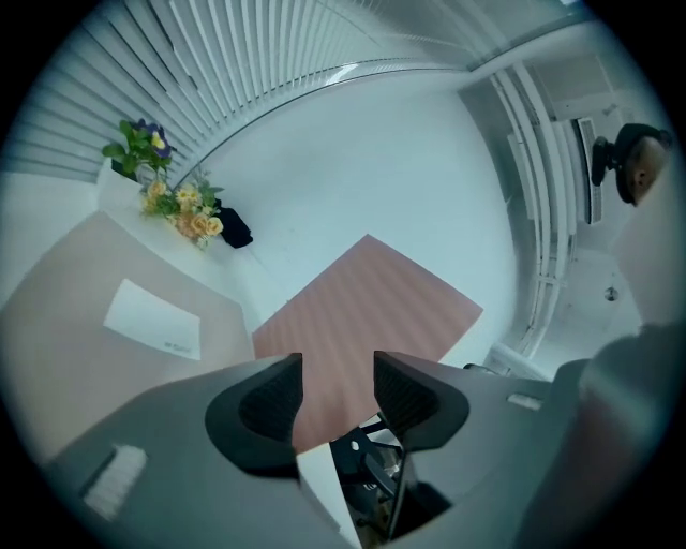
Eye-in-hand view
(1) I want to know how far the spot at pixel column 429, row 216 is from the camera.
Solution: 85.5 cm
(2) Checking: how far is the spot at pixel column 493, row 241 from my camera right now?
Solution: 111.8 cm
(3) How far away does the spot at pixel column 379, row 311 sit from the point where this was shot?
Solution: 21.3 cm
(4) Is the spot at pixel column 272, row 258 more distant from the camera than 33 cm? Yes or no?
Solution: Yes
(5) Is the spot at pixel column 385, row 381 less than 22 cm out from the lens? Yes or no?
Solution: Yes
